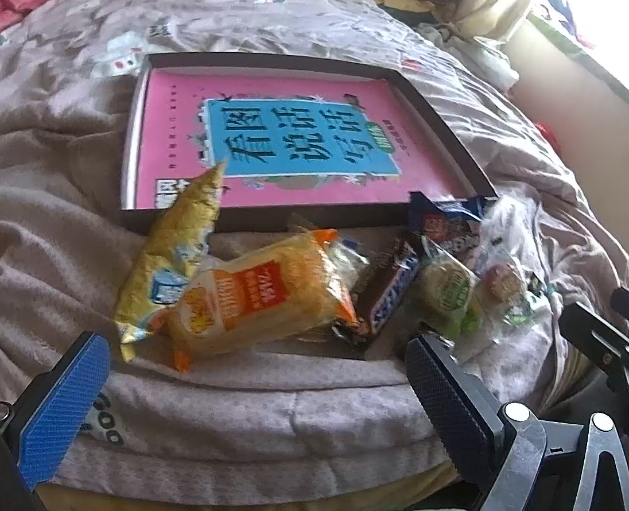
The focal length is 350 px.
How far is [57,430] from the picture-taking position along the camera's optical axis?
63 mm

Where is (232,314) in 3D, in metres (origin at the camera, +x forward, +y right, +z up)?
(0.166, -0.039, -0.029)

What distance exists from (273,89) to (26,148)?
25.6cm

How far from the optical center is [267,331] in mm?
170

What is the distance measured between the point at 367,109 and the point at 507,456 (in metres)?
0.37

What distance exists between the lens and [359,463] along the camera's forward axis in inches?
6.93

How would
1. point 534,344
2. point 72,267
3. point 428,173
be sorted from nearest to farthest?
point 72,267
point 534,344
point 428,173

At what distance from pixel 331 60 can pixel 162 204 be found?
0.27 metres

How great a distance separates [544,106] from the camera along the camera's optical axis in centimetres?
141.0

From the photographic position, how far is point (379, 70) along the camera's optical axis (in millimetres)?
393

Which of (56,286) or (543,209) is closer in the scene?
(56,286)

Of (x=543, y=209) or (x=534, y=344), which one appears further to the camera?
(x=543, y=209)

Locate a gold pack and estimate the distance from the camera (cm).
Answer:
[175,243], 16.2 cm

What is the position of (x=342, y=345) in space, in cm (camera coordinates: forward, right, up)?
(20.7, 1.7, -5.3)

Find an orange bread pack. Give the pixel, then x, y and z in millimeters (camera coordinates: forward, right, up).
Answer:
(261, 294), at (170, -25, -19)

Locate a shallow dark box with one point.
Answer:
[440,122]

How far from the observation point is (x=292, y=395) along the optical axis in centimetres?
17.5

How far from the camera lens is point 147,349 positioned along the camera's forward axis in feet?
0.54

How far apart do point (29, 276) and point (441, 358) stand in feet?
0.66

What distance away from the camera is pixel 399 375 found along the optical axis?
20.6 centimetres
